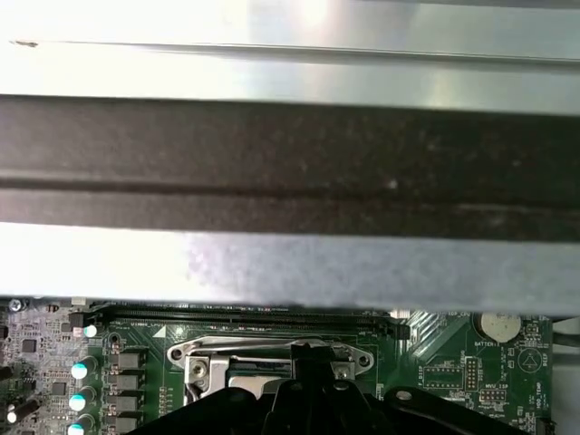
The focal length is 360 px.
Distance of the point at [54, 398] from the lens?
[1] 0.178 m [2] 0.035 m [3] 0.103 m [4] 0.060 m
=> 1
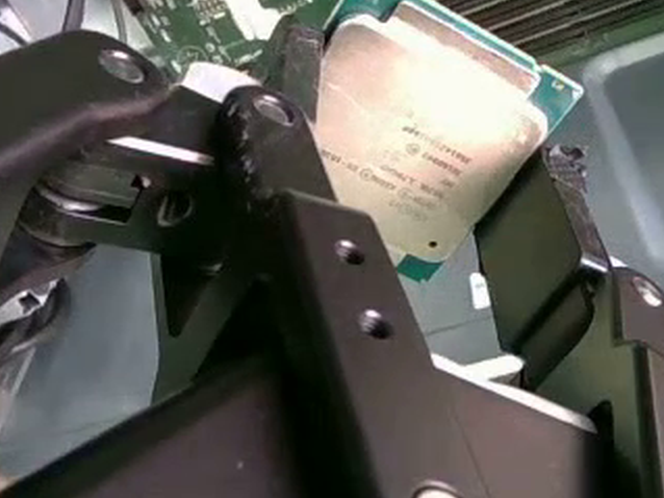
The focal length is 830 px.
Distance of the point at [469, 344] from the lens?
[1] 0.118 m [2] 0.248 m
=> 2
